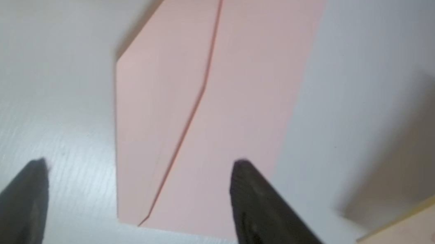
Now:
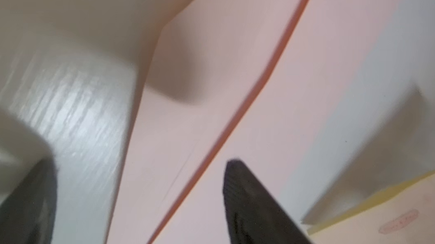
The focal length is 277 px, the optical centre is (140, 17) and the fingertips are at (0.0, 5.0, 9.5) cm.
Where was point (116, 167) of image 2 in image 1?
[112, 154]
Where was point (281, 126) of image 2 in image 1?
[241, 125]
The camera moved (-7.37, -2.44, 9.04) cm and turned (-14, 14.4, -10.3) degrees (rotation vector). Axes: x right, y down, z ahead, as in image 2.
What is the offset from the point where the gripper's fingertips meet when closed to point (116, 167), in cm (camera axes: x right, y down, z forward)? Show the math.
Match in image 1: (112, 154)
Lens distortion: small
Corrected for the turn = (112, 154) rotated by (14, -14.4, 10.3) degrees = (26, 71)
Disparity in y = 71 - 167 = -96 px
Pixels from centre = 71 - 17 = 54 px
Depth = (focal length * move down - pixels from centre * move ahead) / disparity = (277 * (-2.44) - 54 * 9.04) / (-96) = (-675.88 - 488.16) / (-96) = -1164.04 / (-96) = 12.1 cm
Right of the camera ≈ -1.0 cm
Down from the camera ≈ 6.2 cm
Offset = (right, down, depth) - fingertips = (-1.0, 6.2, 12.1) - (0.0, 5.0, 9.5) = (-1.0, 1.2, 2.6) cm
Between the fingers? no
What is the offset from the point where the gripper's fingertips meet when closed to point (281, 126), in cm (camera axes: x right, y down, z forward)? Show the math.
Match in image 1: (241, 125)
Lens distortion: small
Corrected for the turn = (241, 125) rotated by (14, -14.4, 10.3) degrees = (151, 58)
Disparity in x = 151 - 281 = -130 px
Pixels from centre = 151 - 140 = 11 px
Depth = (focal length * move right - pixels from centre * move ahead) / disparity = (277 * (-7.37) - 11 * 9.04) / (-130) = (-2041.49 - 99.44) / (-130) = -2140.93 / (-130) = 16.5 cm
Right of the camera ≈ 8.5 cm
Down from the camera ≈ 6.1 cm
Offset = (right, down, depth) - fingertips = (8.5, 6.1, 16.5) - (0.0, 5.0, 9.5) = (8.5, 1.1, 7.0) cm
Between the fingers? no
